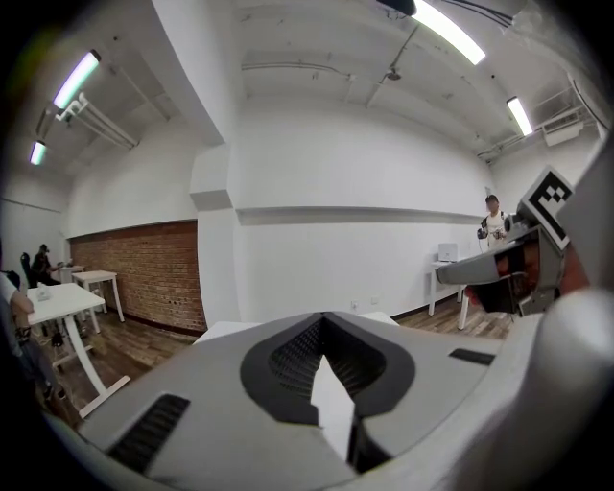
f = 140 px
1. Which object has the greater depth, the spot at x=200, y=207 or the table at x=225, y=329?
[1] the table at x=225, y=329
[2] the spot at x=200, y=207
[2] the spot at x=200, y=207
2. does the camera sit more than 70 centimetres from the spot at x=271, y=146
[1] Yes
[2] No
[1] Yes
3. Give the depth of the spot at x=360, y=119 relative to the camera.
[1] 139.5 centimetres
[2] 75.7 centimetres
[1] 139.5 centimetres
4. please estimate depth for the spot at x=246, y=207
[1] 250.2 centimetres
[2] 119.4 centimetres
[2] 119.4 centimetres
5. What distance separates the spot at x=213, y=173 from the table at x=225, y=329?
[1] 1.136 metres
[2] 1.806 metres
[1] 1.136 metres
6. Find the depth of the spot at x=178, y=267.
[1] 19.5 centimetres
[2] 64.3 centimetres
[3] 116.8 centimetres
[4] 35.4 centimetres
[3] 116.8 centimetres
